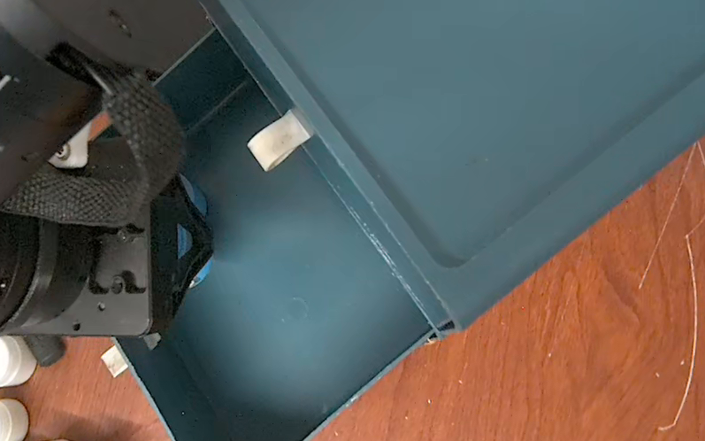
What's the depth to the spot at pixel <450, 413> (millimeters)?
roughly 389 millimeters

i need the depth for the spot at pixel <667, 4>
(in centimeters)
roughly 20.0 centimeters

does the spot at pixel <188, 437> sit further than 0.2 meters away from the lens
yes

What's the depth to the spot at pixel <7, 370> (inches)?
roughly 15.4 inches

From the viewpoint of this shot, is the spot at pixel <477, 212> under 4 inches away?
no

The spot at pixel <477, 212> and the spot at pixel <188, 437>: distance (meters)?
roughly 0.188 meters

